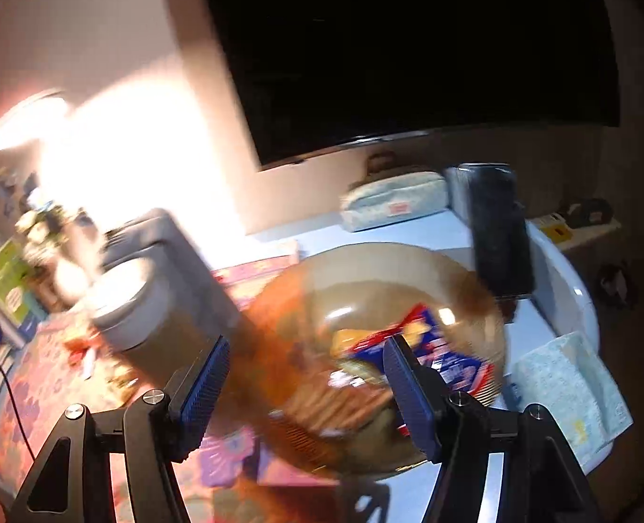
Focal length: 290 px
closer: the surface at column 158, row 135 or the surface at column 263, row 319 ... the surface at column 263, row 319
closer: the surface at column 200, row 299 or the surface at column 226, row 39 ... the surface at column 200, row 299
closer: the surface at column 345, row 79 or the surface at column 277, row 263 ... the surface at column 345, row 79
Euclidean the surface at column 263, row 319–the surface at column 158, row 135 ... 16.2 in
the surface at column 362, row 74 depth estimate ... 13.9 in
true distance the surface at column 362, row 74 to the surface at column 200, row 299 ... 14.4 in
